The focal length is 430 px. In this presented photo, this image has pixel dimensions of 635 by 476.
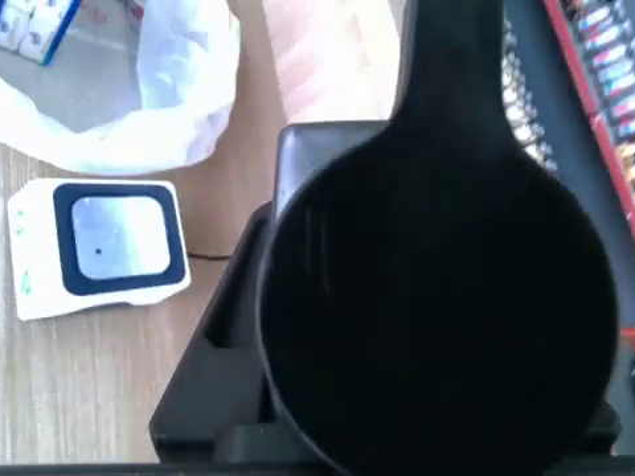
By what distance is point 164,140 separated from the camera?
0.40 meters

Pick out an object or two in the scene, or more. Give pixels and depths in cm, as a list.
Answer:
- scanner [102,249]: 32.4 cm

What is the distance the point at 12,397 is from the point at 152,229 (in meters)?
0.16

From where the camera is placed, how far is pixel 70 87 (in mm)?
399

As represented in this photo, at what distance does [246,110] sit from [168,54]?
138 millimetres

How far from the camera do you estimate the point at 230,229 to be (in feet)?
1.64

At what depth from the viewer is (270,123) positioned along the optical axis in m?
0.61

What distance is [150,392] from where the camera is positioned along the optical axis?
38.5 cm

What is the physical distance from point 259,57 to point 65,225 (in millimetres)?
426

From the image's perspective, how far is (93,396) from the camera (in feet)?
1.15

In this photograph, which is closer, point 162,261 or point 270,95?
point 162,261

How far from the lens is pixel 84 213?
319 millimetres

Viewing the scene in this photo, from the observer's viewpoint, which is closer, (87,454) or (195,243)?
(87,454)

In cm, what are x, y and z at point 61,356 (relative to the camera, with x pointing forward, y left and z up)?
(34.2, 20.7, -9.6)

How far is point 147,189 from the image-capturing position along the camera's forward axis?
1.178 ft

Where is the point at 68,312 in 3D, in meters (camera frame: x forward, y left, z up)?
(0.354, 0.209, -0.062)

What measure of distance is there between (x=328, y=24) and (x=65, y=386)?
20.09 inches

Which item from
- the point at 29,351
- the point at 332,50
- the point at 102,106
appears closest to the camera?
the point at 29,351
